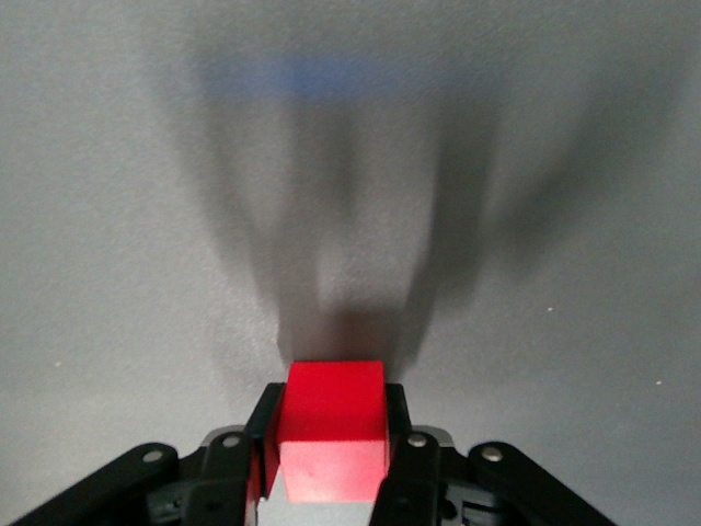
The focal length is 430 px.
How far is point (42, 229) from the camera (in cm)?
13.2
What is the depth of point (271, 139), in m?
0.117
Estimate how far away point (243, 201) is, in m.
0.127
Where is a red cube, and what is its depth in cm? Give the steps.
Location: (332, 423)
Edges: (333, 362), (333, 501)
Apparent span = 501 − 362 = 139 px
Actual span ≈ 4.6 cm
Depth = focal length × actual span ÷ apparent span = 430 × 4.6 ÷ 139 = 14.2 cm
